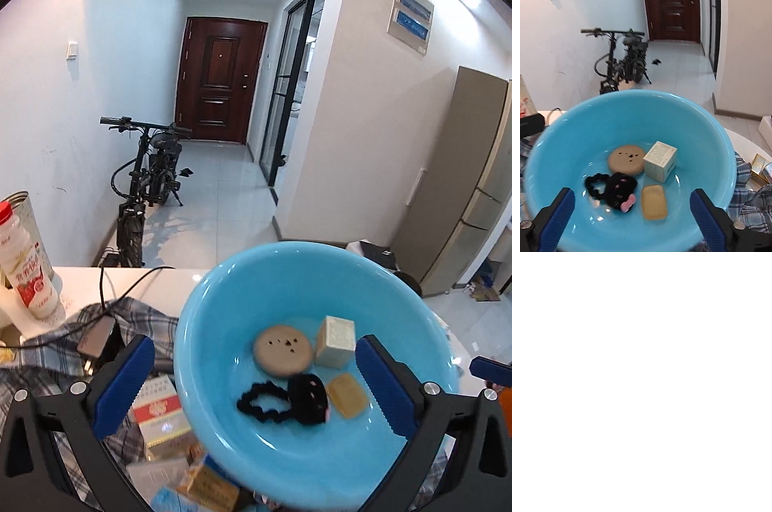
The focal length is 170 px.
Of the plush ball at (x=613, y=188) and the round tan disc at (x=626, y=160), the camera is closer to the plush ball.
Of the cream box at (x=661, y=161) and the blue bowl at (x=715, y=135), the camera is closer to the blue bowl.
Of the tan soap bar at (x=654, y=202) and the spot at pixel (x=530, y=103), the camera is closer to the tan soap bar at (x=654, y=202).
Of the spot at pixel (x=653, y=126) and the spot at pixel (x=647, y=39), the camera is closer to the spot at pixel (x=653, y=126).
